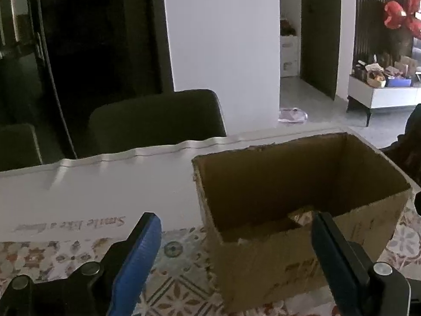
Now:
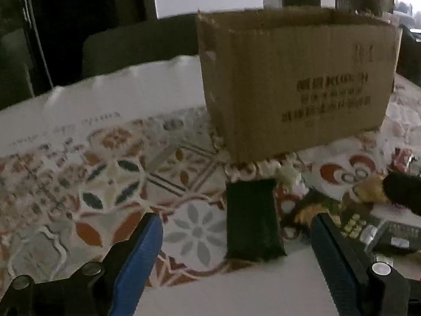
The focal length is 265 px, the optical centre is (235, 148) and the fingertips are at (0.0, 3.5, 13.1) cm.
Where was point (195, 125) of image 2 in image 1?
[194, 254]
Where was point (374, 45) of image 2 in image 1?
[375, 218]
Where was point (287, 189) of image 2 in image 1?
out of view
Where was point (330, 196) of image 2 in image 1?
out of view
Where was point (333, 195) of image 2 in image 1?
out of view
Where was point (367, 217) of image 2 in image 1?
out of view
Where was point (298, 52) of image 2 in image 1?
[288, 249]
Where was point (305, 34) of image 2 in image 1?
[297, 237]
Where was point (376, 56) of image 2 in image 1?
[376, 224]
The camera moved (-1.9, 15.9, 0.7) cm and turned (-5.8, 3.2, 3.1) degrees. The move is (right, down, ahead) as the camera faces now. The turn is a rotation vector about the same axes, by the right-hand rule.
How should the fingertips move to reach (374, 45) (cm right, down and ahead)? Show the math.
Match in image 1: (375, 218)
Lens distortion: too large to triangulate
Depth by eye ≈ 25.7 cm
Right of the camera ≈ 15.9 cm
Down from the camera ≈ -11.8 cm
Offset = (right, down, depth) - fingertips = (15.9, -11.8, 25.7) - (0.0, 3.5, 13.1) = (15.9, -15.3, 12.6) cm
Would closing now pinch that exact spot? no
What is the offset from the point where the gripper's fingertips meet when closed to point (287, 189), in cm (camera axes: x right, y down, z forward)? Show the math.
Match in image 1: out of view, so can't triangulate
Depth by eye ≈ 26.9 cm
Right of the camera = (x - centre x) * depth / focal length = (287 - 235) * 26.9 / 265 = 5.3 cm
Down from the camera = (y - centre y) * depth / focal length = (189 - 148) * 26.9 / 265 = 4.2 cm
Offset = (right, down, depth) - fingertips = (5.3, 4.2, 26.9) - (0.0, 3.5, 13.1) = (5.3, 0.7, 13.8) cm
Would closing now pinch that exact spot? no
